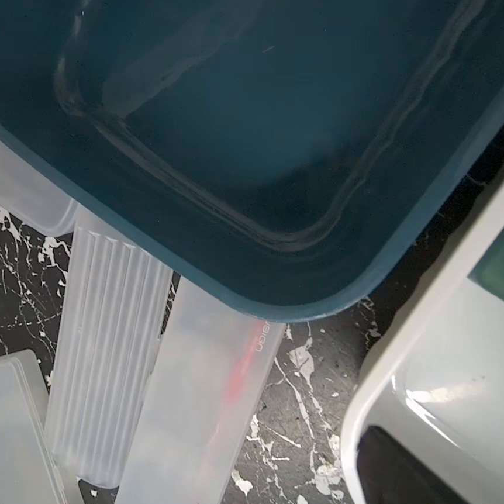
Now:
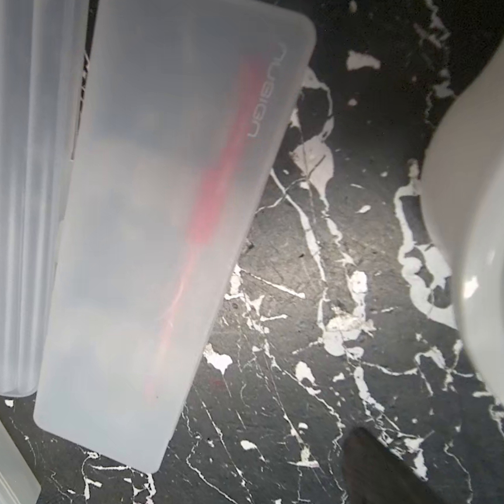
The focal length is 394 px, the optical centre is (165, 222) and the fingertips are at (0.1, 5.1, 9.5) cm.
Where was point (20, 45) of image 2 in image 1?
[137, 276]
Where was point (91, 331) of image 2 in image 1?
[158, 448]
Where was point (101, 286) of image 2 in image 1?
[168, 419]
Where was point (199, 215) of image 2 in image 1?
[229, 386]
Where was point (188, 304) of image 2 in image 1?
[221, 441]
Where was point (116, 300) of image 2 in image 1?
[176, 430]
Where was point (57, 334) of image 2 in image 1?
[137, 447]
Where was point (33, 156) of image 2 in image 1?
[136, 332]
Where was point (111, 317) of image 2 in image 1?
[172, 440]
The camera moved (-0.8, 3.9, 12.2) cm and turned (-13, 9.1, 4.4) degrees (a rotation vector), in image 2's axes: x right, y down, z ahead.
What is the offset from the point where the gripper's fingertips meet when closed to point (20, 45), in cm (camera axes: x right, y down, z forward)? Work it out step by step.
Match in image 1: (137, 276)
Lens distortion: small, but non-square pixels can throw off triangulation
Estimated depth ~ 15.0 cm
Right of the camera ~ -5.5 cm
Down from the camera ~ -6.3 cm
Offset = (right, down, depth) - fingertips = (-5.5, -6.3, 15.0) - (0.1, 5.1, 9.5) = (-5.6, -11.4, 5.5) cm
Between the fingers? no
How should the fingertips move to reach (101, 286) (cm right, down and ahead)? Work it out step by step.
Match in image 1: (168, 419)
Lens distortion: small, but non-square pixels can throw off triangulation
Estimated depth ~ 17.7 cm
Right of the camera ~ -2.9 cm
Down from the camera ~ 2.7 cm
Offset = (right, down, depth) - fingertips = (-2.9, 2.7, 17.7) - (0.1, 5.1, 9.5) = (-3.0, -2.4, 8.2) cm
Between the fingers? no
